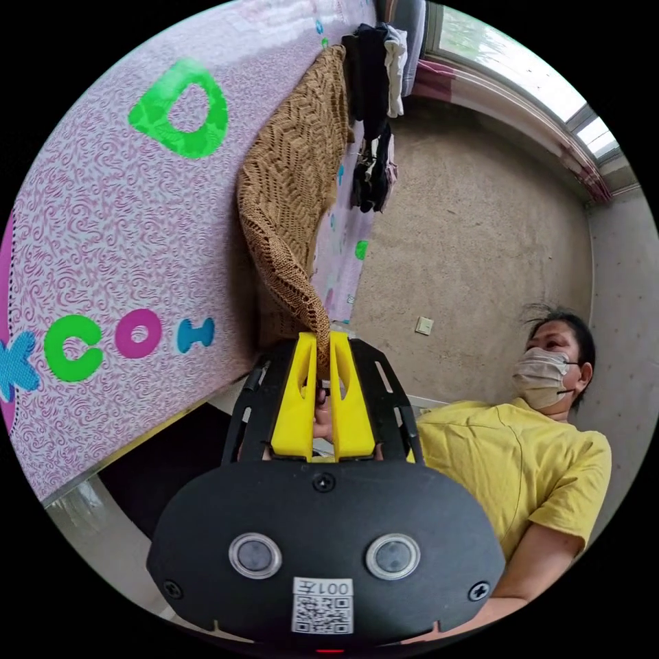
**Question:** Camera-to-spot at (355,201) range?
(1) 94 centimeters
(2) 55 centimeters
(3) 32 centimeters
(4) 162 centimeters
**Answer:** (1) 94 centimeters

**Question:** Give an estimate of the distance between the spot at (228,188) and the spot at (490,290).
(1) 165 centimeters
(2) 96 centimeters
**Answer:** (1) 165 centimeters

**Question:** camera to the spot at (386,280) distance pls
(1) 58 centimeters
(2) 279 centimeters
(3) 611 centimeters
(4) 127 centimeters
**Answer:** (4) 127 centimeters

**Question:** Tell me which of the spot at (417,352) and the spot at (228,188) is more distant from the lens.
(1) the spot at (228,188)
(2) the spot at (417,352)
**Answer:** (2) the spot at (417,352)

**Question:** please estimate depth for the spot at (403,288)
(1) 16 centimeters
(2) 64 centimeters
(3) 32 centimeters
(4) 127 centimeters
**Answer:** (4) 127 centimeters

